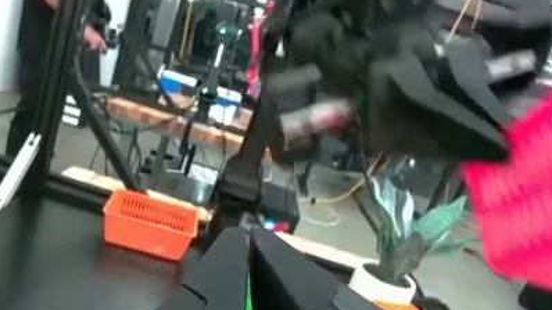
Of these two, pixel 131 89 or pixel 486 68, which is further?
pixel 131 89

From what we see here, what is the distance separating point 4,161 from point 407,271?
73.3 cm

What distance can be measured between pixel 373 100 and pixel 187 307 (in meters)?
0.209

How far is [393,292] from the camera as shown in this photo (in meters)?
0.713

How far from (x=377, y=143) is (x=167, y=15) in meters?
3.624

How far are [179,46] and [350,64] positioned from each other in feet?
11.671

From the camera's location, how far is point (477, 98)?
0.234m

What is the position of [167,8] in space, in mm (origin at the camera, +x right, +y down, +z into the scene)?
(-880, -1177, 3572)

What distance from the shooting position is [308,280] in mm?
77

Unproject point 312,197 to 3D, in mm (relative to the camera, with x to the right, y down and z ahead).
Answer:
(304, 367, 3945)

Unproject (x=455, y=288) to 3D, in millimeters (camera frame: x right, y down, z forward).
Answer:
(1264, 956, 3339)

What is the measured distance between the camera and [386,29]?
274 millimetres

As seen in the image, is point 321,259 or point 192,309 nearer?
point 192,309

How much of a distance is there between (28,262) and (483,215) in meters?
0.557

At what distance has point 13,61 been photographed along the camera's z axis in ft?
11.733

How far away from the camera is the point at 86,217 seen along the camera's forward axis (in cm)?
73.9

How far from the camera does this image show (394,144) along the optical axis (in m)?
0.264

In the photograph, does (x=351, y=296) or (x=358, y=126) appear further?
(x=358, y=126)

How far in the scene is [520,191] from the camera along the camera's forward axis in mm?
209

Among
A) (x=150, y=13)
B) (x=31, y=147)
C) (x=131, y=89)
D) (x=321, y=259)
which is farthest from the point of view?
(x=150, y=13)

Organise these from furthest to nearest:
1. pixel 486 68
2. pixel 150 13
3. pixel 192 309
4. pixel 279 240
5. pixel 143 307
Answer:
pixel 150 13
pixel 143 307
pixel 486 68
pixel 279 240
pixel 192 309

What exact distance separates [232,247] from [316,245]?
0.866 m

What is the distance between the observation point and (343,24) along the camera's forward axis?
0.296 meters
